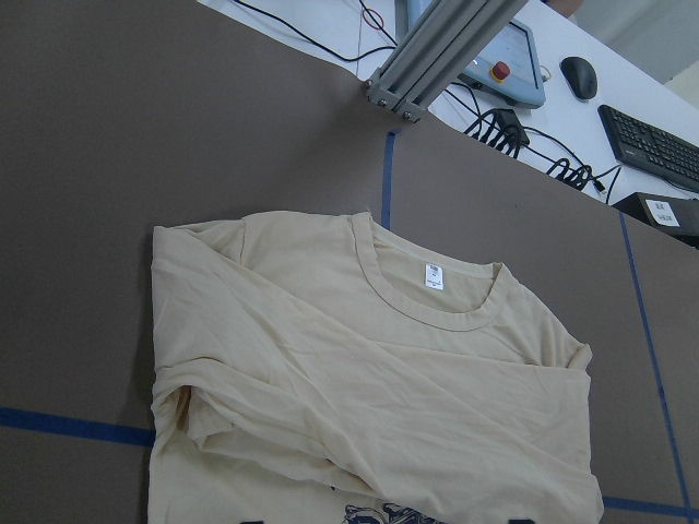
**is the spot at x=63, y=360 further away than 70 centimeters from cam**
no

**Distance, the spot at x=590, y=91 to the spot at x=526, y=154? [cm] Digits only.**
34.4

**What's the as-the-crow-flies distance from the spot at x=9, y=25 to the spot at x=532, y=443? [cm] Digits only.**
55.3

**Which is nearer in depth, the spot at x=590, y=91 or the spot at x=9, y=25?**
spot at x=9, y=25

